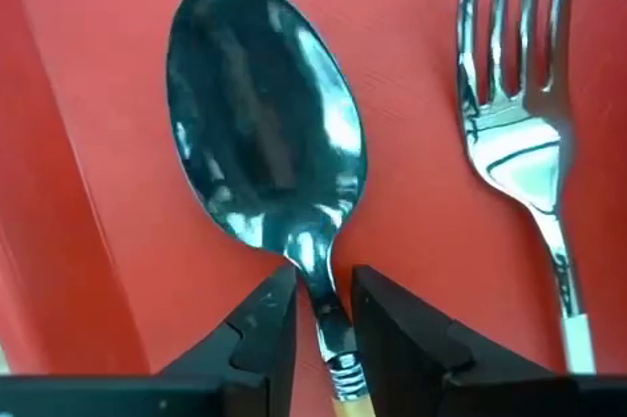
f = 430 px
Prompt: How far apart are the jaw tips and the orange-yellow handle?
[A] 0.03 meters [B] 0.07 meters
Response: [A]

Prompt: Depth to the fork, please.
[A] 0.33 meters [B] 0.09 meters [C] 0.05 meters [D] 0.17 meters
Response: [B]

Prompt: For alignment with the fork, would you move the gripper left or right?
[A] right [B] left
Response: [A]

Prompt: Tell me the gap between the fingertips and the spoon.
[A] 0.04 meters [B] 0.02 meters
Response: [A]

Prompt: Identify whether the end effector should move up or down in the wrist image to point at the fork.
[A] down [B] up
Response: [B]

